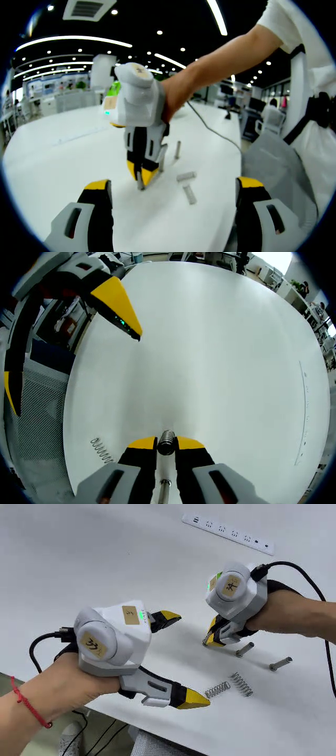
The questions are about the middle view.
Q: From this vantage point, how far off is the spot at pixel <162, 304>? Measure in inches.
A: I'd say 8 inches.
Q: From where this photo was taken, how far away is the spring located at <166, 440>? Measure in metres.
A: About 0.10 metres from the camera.
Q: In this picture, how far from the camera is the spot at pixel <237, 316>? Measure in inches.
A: It's 8 inches away.
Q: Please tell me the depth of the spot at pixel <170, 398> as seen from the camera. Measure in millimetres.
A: 153 millimetres or so.
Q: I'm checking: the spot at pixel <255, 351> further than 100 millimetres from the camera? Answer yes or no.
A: Yes.
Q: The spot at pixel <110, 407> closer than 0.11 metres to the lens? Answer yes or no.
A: No.
